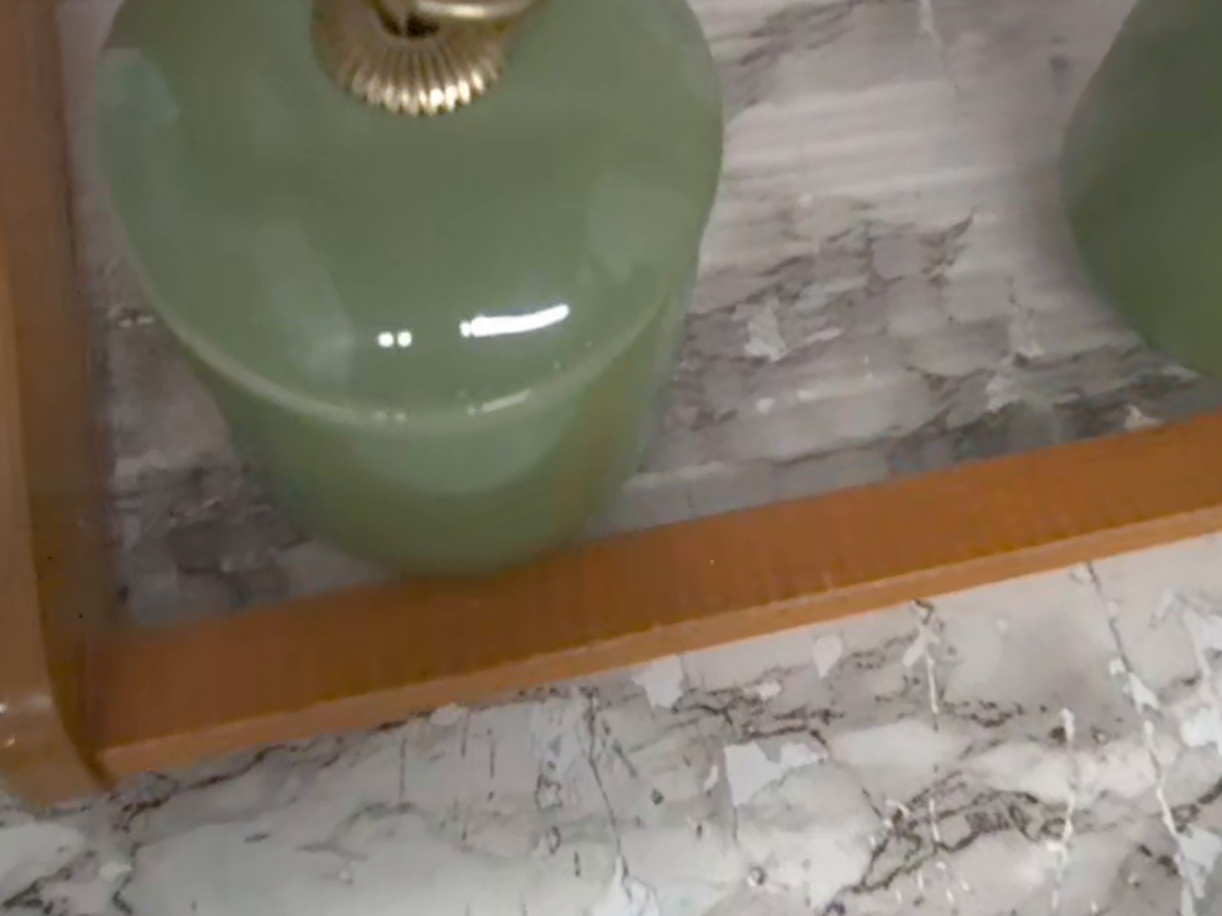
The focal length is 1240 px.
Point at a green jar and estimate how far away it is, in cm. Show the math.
Location: (406, 80)
Edges: (185, 351), (697, 27)
Span in pixels = √((697 - 185)² + (351 - 27)²) = 606 px
True span ≈ 7.1 cm
Distance = focal length × true span / span in pixels = 1240 × 7.1 / 606 = 14.5 cm
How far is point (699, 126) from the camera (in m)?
0.152
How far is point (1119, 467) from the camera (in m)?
0.226
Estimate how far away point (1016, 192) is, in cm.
26.3
